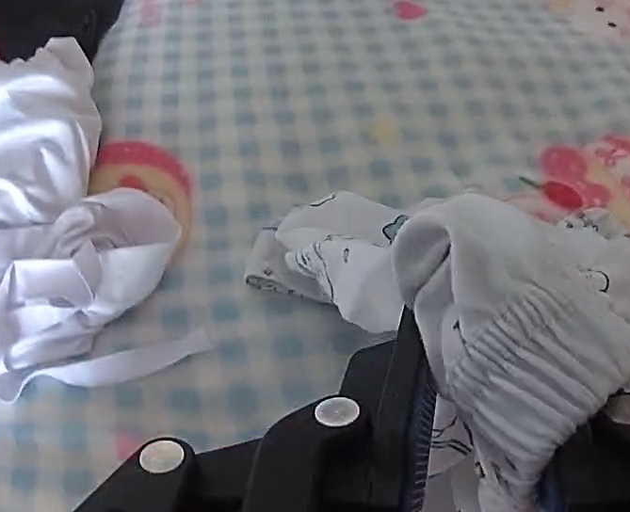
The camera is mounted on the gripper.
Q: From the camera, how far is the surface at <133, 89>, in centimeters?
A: 47.0
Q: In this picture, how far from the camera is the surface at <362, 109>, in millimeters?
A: 449
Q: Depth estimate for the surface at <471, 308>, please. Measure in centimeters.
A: 9.1
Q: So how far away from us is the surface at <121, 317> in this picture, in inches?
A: 13.5
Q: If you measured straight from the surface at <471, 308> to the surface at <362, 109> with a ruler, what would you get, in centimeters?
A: 38.0
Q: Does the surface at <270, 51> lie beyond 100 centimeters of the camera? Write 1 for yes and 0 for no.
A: 0
